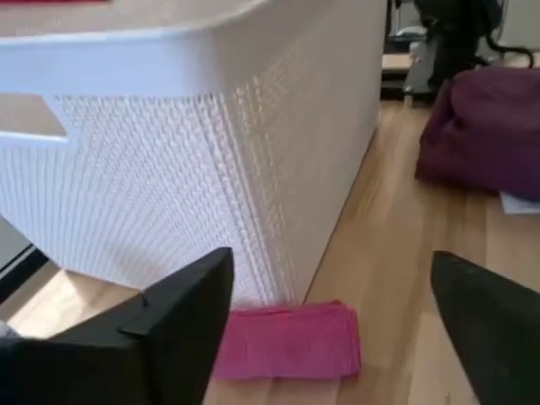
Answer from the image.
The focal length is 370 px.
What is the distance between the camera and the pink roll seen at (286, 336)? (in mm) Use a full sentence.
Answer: The camera depth at the pink roll seen at (286, 336) is 237 millimeters.
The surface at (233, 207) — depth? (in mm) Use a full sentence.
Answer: The surface at (233, 207) appears at a camera distance of 190 millimeters.
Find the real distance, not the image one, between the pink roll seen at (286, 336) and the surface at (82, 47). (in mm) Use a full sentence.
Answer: The direct distance between the pink roll seen at (286, 336) and the surface at (82, 47) works out to 191 millimeters.
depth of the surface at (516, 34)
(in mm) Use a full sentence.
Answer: The camera is separated from the surface at (516, 34) by 2598 millimeters.
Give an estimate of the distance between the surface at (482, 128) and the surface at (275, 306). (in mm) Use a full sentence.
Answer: Going straight from the surface at (482, 128) to the surface at (275, 306) covers 256 millimeters.
